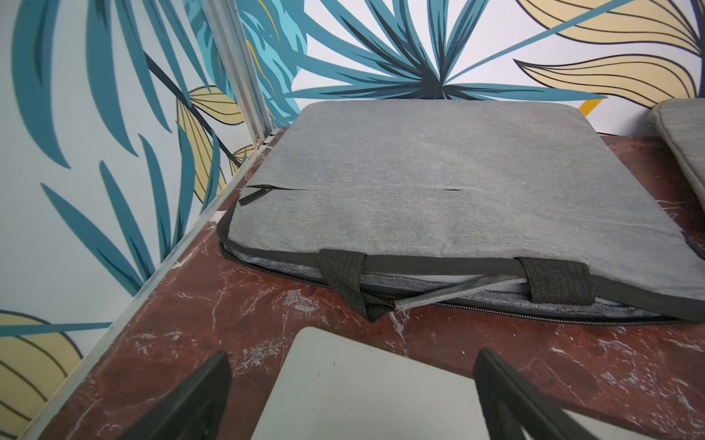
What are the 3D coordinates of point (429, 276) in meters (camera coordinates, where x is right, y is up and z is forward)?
(0.056, -0.039, 0.178)

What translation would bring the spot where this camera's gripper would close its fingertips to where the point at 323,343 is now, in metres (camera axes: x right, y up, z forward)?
(-0.021, -0.034, 0.084)

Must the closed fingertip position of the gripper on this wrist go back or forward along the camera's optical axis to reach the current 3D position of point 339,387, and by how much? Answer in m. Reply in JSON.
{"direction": "forward", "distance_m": 0.066}

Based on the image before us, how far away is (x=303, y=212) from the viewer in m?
0.232

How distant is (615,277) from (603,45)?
322 millimetres

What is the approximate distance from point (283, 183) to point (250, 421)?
0.624ft

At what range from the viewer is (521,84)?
0.355 m

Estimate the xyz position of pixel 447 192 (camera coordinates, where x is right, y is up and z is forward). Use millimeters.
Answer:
(84, 22, 217)

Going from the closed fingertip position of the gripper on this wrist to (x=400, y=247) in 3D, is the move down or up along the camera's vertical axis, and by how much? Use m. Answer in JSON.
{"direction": "up", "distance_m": 0.030}

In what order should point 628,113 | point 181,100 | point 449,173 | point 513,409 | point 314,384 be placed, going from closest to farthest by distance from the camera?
point 513,409 < point 314,384 < point 449,173 < point 181,100 < point 628,113

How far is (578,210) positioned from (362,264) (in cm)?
19.4

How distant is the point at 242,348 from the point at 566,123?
1.415 feet

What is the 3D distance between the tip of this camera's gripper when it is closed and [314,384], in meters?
0.089

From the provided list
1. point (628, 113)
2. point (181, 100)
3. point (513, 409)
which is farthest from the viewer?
point (628, 113)

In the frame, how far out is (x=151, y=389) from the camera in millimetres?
175

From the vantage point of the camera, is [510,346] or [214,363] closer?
[214,363]

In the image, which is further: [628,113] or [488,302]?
[628,113]

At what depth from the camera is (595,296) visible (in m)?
0.162

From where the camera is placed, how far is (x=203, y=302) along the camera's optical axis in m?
0.220

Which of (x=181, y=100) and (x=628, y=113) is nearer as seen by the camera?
(x=181, y=100)

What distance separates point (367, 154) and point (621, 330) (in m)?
0.249

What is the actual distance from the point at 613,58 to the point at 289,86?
459mm

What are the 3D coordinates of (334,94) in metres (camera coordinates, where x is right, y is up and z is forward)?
(-0.029, 0.199, 0.420)

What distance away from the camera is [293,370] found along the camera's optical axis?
17.0cm

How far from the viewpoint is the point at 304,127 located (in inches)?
13.88

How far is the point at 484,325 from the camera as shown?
0.186 metres

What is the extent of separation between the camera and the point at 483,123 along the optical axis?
0.319 metres
